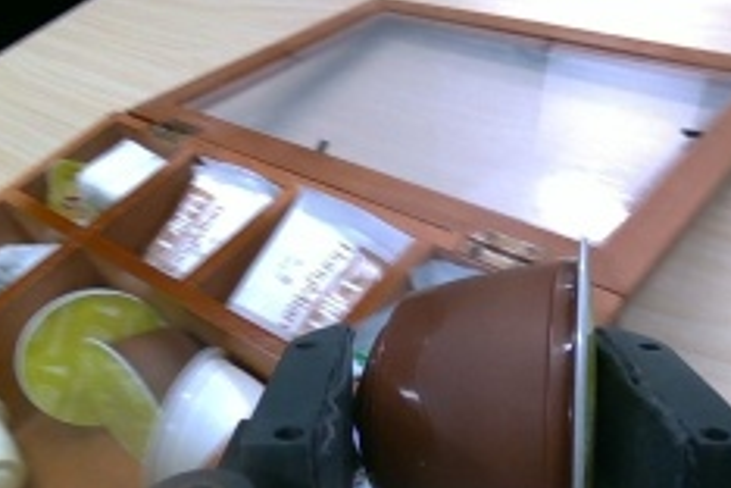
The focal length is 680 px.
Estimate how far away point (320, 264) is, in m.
0.24
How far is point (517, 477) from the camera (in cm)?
8.6
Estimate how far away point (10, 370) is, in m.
0.26
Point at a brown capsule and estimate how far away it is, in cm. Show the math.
Location: (454, 401)
Endpoints: (360, 409), (572, 417)
Span in the image = √((572 - 360)² + (417 - 409)²) = 212 px
Actual span ≈ 3.0 cm
Depth = focal length · actual span / span in the image = 680 · 3.0 / 212 = 9.6 cm
